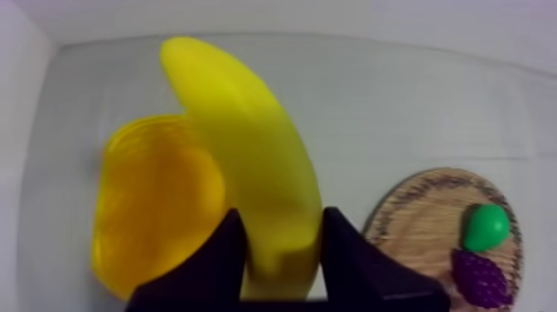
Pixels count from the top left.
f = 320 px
does the camera sit more than 30 centimetres from the spot at pixel (524, 186)
A. No
B. Yes
Answer:
B
Compare the depth of the spot at pixel (545, 69) and the yellow basket at (153, 212). Which is farther?
A. the spot at pixel (545, 69)
B. the yellow basket at (153, 212)
Answer:
A
The spot at pixel (77, 15) — depth?
A. 21.0 centimetres
B. 14.3 centimetres
C. 45.1 centimetres
D. 30.8 centimetres
Answer:
C
What's the z-distance of the spot at pixel (438, 266) from the camera?
A. 44.2 centimetres
B. 25.8 centimetres
C. 15.0 centimetres
D. 8.8 centimetres
Answer:
A
I want to know how far the spot at pixel (394, 79) is from the camera.
A. 86.6 centimetres
B. 52.4 centimetres
Answer:
B
So how far is the yellow basket at (153, 212) from the spot at pixel (387, 138)?
A. 54.2 centimetres
B. 37.0 centimetres
Answer:
B
Estimate the distance from the camera to the spot at pixel (78, 251).
A. 42.6 centimetres
B. 75.6 centimetres
C. 134.3 centimetres
Answer:
A
Work out how far the spot at pixel (387, 138) is from the camera's viewpoint.
A. 49.7 centimetres
B. 108.5 centimetres
C. 22.7 centimetres
Answer:
A
